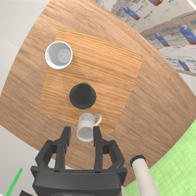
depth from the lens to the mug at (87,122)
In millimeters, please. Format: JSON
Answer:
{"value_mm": 425}
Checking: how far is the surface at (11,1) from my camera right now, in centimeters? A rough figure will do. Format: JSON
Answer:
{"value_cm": 92}
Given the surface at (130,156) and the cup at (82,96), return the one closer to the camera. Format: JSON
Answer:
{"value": "cup at (82,96)"}
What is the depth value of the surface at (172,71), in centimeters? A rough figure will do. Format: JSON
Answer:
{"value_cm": 47}
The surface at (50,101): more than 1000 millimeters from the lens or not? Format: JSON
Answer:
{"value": false}
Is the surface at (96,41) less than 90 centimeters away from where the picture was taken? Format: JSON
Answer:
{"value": true}
